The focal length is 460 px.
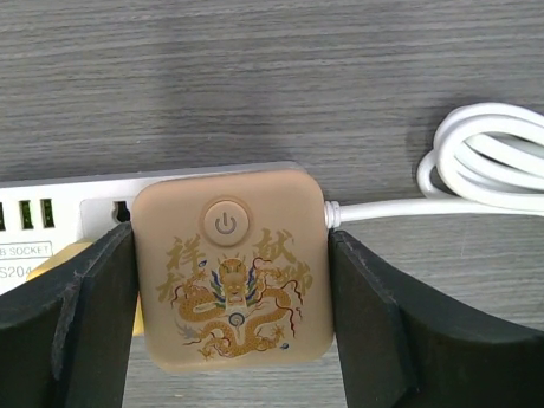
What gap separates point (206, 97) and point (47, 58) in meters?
0.077

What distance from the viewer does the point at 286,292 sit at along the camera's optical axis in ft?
0.443

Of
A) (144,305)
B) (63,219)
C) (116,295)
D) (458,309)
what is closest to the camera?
(458,309)

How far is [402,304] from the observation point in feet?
0.286

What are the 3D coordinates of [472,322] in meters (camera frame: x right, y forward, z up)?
(0.032, 0.076, -0.019)

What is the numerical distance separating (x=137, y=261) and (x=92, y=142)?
0.103m

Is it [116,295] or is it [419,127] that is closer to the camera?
[116,295]

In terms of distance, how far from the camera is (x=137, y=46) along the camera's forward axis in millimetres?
208

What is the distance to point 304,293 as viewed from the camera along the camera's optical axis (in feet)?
0.443

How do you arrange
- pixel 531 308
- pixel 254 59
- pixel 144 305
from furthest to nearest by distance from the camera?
pixel 531 308, pixel 254 59, pixel 144 305

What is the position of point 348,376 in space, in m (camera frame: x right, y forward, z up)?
(0.020, 0.127, -0.046)

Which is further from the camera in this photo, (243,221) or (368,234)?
(368,234)

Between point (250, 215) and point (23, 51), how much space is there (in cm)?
15.3

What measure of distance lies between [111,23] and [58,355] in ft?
0.564

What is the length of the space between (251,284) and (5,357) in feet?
0.260

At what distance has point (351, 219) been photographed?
21.8 cm

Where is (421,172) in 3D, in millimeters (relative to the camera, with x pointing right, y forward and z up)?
(69, 216, 15)

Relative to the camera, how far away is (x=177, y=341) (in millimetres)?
136

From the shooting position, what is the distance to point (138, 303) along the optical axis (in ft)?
0.456

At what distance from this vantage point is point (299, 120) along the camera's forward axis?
215 mm

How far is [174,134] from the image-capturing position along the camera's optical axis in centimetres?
21.5

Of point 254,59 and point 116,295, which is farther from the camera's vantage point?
point 254,59

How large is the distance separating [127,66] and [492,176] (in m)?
0.169
